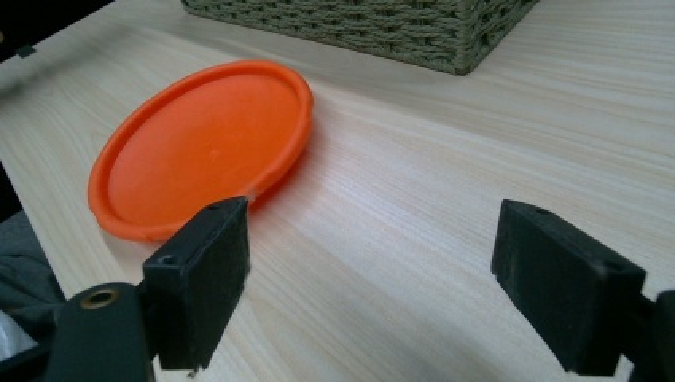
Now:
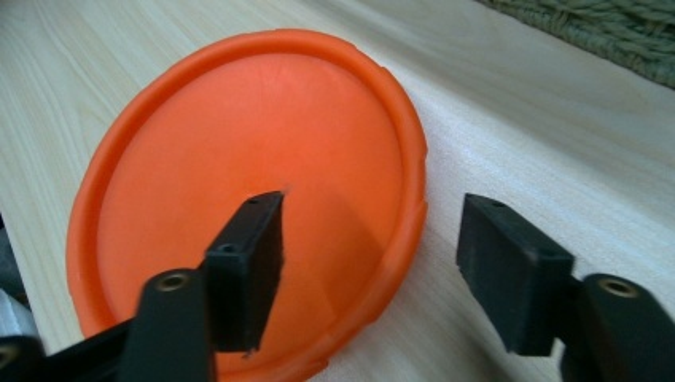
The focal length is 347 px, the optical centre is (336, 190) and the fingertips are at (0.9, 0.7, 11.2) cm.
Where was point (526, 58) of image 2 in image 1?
[375, 69]
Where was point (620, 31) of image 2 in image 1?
[411, 46]
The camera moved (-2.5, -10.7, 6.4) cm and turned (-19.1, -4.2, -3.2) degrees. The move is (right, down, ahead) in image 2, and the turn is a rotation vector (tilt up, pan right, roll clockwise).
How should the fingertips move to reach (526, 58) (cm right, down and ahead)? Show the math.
Same point in image 1: (375, 69)
Lens distortion: small
Corrected for the turn = (375, 69) rotated by (19.1, 4.2, 3.2) degrees = (424, -83)
Disparity in y = -83 − 58 = -141 px
Pixels from centre = -83 − 190 = -273 px
Depth = (focal length × move down − pixels from centre × move ahead) ÷ disparity = (347 × (-10.7) − (-273) × 6.4) ÷ (-141) = (-3712.9 − (-1747.2)) ÷ (-141) = -1965.7 ÷ (-141) = 13.9 cm
Right of the camera = (x − centre x) × depth ÷ focal length = (526 − 336) × 13.9 ÷ 347 = 7.6 cm
Down from the camera = (y − centre y) × depth ÷ focal length = (58 − 190) × 13.9 ÷ 347 = -5.3 cm
Offset = (right, down, depth) − fingertips = (7.6, -5.3, 13.9) − (0.9, 0.7, 11.2) = (6.7, -6.0, 2.7) cm
Would closing now pinch that exact spot? no
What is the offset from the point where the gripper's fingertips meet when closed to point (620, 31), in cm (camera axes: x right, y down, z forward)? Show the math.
Same point in image 1: (411, 46)
Lens distortion: small
Corrected for the turn = (411, 46) rotated by (19.1, 4.2, 3.2) degrees = (474, -117)
Disparity in y = -117 − 31 = -148 px
Pixels from centre = -117 − 190 = -307 px
Depth = (focal length × move down − pixels from centre × move ahead) ÷ disparity = (347 × (-10.7) − (-307) × 6.4) ÷ (-148) = (-3712.9 − (-1964.8)) ÷ (-148) = -1748.1 ÷ (-148) = 11.8 cm
Right of the camera = (x − centre x) × depth ÷ focal length = (620 − 336) × 11.8 ÷ 347 = 9.7 cm
Down from the camera = (y − centre y) × depth ÷ focal length = (31 − 190) × 11.8 ÷ 347 = -5.4 cm
Offset = (right, down, depth) − fingertips = (9.7, -5.4, 11.8) − (0.9, 0.7, 11.2) = (8.8, -6.1, 0.6) cm
Would closing now pinch that exact spot? no
